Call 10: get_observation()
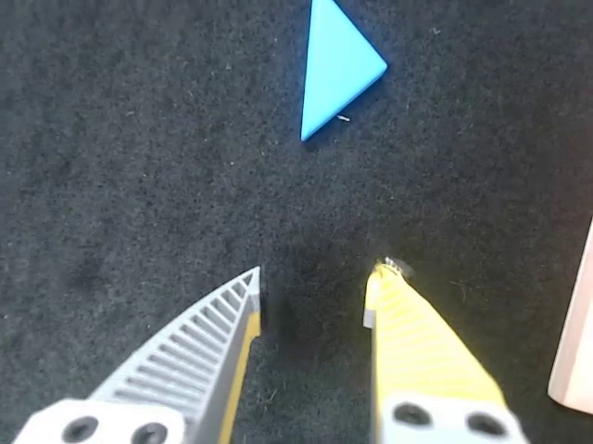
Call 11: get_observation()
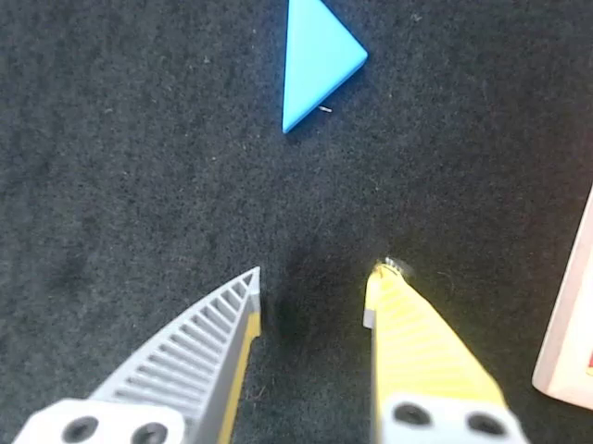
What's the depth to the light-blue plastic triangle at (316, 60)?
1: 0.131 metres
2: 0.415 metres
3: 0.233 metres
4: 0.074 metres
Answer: 1
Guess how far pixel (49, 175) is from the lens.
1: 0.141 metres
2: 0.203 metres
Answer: 1
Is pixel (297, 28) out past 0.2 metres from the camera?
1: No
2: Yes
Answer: 1
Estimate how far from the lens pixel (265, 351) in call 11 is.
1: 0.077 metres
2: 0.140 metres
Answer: 2
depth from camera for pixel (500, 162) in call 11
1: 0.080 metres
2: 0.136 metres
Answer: 2
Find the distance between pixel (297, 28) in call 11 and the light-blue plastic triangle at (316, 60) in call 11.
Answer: 0.011 metres.
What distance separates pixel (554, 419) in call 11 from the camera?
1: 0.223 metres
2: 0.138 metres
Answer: 2
